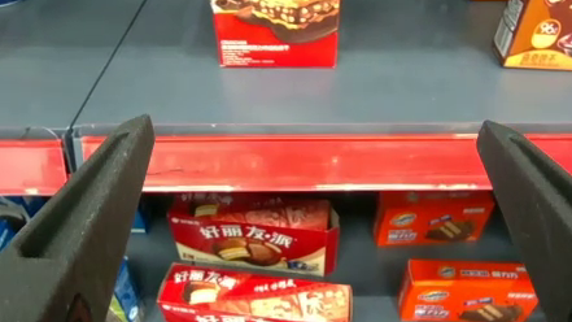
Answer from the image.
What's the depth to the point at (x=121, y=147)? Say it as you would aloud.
One hundred six millimetres.
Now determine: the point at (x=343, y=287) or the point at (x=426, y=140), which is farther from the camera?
The point at (x=343, y=287).
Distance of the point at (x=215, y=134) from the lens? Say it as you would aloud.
Three hundred twenty-seven millimetres.
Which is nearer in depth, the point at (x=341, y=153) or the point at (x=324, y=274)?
The point at (x=341, y=153).
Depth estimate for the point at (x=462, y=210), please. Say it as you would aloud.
Six hundred seventy-five millimetres.
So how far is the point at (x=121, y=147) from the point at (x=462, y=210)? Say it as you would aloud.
Six hundred sixty millimetres.
